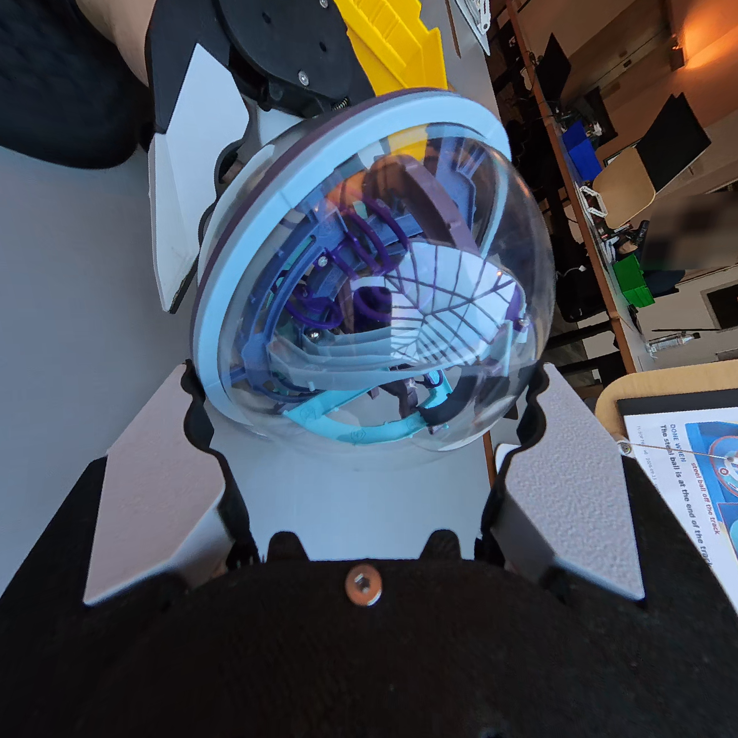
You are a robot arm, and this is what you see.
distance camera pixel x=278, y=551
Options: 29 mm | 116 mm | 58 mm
58 mm
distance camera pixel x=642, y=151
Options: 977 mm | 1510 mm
1510 mm
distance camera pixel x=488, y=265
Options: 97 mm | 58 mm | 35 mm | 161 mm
97 mm
